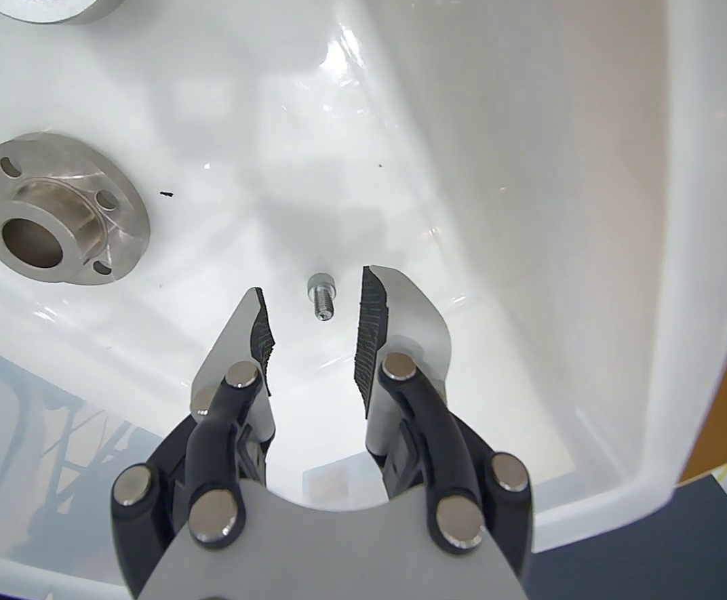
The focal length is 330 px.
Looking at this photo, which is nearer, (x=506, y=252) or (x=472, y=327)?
(x=506, y=252)

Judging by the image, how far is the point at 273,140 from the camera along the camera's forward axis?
0.351 ft

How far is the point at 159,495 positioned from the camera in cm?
6.1

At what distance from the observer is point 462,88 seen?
10.4cm

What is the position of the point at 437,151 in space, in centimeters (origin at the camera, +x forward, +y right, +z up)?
(11.6, 2.5, 5.3)

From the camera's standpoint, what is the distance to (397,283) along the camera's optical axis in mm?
111

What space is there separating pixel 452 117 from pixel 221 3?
76 mm

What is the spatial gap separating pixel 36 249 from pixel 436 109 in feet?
0.460

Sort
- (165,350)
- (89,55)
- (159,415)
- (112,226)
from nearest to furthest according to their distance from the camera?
(89,55) < (112,226) < (165,350) < (159,415)

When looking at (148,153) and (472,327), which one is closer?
(148,153)

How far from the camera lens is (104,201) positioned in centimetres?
10.2

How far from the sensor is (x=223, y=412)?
0.075 metres

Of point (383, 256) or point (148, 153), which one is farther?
point (383, 256)

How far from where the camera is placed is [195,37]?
85 millimetres

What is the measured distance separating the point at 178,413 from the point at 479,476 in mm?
195

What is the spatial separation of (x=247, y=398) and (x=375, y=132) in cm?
9.4

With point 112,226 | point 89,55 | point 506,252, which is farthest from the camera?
point 506,252

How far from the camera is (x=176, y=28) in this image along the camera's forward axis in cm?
8.3

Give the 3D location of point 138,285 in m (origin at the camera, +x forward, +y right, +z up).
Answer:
(0.135, -0.100, 0.006)

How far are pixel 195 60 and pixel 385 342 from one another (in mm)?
101

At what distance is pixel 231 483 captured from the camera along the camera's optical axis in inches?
2.36

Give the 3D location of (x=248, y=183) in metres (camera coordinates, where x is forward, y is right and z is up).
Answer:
(0.115, -0.043, 0.042)

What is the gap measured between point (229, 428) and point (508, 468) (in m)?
0.062
